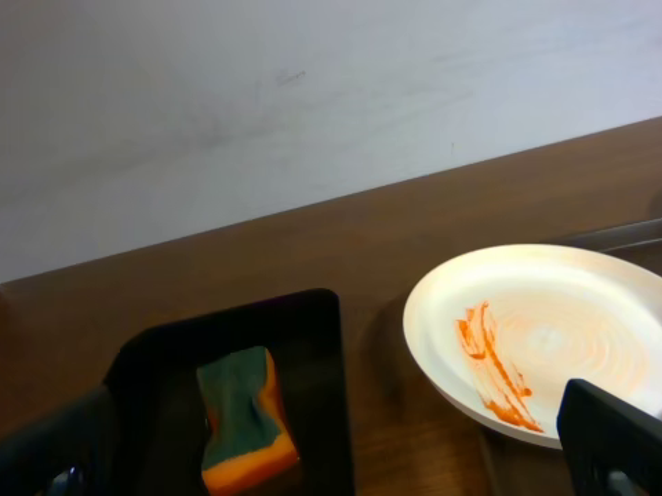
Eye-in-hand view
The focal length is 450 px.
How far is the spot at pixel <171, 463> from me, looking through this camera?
Maybe 31.0 cm.

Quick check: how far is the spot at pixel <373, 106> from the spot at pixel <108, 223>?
Around 39.9 cm, point to point.

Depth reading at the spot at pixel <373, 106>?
Its depth is about 56.2 cm.

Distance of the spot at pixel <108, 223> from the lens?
That's 63.3 cm.

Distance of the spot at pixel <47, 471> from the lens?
Depth: 7.4 cm.

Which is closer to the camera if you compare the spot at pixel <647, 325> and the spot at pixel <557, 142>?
The spot at pixel <647, 325>, it seems.

